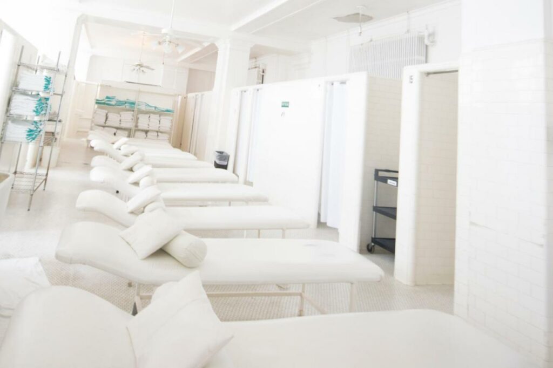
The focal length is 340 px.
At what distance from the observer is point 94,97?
12328 mm

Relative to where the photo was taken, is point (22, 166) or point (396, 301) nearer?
point (396, 301)

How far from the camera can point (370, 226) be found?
12.6 feet

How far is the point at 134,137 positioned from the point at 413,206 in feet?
27.4

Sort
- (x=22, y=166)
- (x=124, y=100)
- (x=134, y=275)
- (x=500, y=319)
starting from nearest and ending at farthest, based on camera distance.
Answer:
(x=134, y=275), (x=500, y=319), (x=22, y=166), (x=124, y=100)

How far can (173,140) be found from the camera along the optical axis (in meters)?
11.5

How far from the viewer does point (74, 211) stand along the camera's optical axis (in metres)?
3.98

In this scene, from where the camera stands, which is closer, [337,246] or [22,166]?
[337,246]

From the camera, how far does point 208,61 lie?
11.8 m

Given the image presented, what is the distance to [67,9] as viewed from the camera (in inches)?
267

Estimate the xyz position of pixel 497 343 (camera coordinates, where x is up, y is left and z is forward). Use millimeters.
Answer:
(-576, -796, 1225)

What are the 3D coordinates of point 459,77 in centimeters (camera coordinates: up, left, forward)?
(72, -124, 230)

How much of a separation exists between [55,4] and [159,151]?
11.5ft

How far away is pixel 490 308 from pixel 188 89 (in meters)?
12.1

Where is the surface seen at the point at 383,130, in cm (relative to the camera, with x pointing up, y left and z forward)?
(62, -123, 392)

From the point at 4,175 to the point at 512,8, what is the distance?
11.2 ft

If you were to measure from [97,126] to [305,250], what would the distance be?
859cm

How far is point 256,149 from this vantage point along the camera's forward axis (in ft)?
19.5

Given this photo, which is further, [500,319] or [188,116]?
[188,116]

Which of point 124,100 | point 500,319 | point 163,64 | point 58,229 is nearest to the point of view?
point 500,319

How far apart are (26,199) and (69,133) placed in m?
9.45

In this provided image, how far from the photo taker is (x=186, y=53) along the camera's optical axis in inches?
425

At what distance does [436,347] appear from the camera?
46.8 inches
